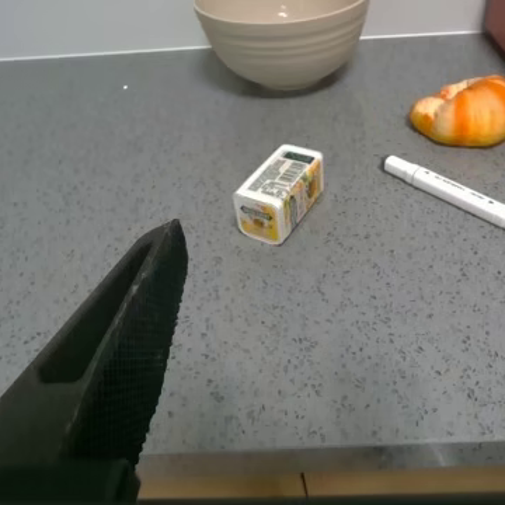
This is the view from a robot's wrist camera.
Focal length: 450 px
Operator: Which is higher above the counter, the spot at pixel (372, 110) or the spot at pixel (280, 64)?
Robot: The spot at pixel (280, 64).
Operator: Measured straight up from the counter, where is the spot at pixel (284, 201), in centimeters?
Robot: 3.9 centimeters.
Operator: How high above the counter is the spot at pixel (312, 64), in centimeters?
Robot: 4.7 centimeters.
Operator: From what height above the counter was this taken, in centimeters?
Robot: 25.3 centimeters.
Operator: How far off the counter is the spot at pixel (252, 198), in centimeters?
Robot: 4.2 centimeters.
